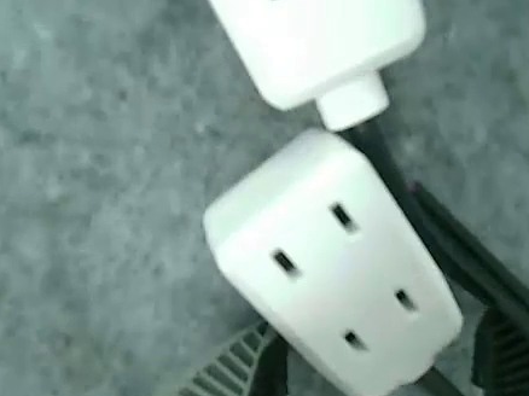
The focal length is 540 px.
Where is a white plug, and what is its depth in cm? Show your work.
Location: (317, 13)
Opposite edges: (228, 35), (423, 35)
Size in pixels = 423 − 228 = 195 px
Actual size ≈ 2.9 cm
Depth = focal length × actual size / size in pixels = 540 × 2.9 / 195 = 8.0 cm
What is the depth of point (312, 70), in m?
0.079
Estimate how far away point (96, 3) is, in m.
0.090
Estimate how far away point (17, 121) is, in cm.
9.2
